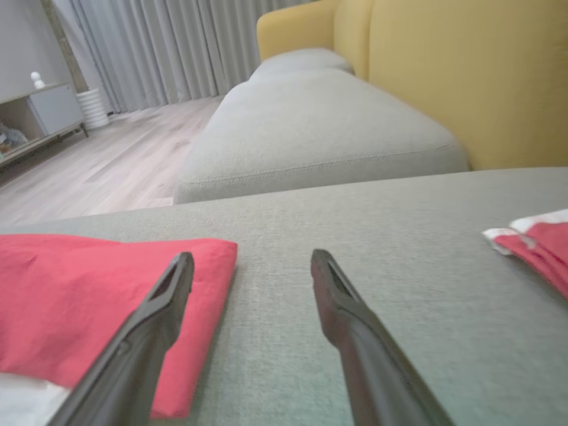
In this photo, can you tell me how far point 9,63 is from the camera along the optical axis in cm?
217.6

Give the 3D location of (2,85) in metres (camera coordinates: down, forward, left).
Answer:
(-1.044, 2.097, 2.254)

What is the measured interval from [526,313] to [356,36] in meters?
1.653

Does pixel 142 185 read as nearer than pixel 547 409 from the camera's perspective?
No

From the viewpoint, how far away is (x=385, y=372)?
0.063 meters

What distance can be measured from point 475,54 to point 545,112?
0.587ft

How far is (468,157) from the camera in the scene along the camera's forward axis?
0.583 metres

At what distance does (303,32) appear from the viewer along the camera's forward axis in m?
2.453

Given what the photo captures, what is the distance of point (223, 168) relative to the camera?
549 millimetres

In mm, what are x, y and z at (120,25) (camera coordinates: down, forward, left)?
(-2064, 3108, 1784)

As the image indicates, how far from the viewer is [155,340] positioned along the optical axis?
0.072 meters

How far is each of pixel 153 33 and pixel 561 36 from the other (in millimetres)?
3712

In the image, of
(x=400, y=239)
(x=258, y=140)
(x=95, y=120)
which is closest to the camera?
(x=400, y=239)

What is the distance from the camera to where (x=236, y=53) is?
327.2cm

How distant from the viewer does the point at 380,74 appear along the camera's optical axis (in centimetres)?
121.2

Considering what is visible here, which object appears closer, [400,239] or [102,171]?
[400,239]

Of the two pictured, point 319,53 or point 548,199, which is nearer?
point 548,199

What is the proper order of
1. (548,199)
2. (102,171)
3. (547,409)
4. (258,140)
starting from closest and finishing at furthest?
(547,409)
(548,199)
(258,140)
(102,171)

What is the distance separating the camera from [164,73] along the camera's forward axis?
3351mm

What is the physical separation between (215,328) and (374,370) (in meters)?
0.143

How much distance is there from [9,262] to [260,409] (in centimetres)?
21.3

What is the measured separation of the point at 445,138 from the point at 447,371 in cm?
50.3

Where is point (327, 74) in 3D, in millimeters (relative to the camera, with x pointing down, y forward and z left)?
(-520, 1160, -159)
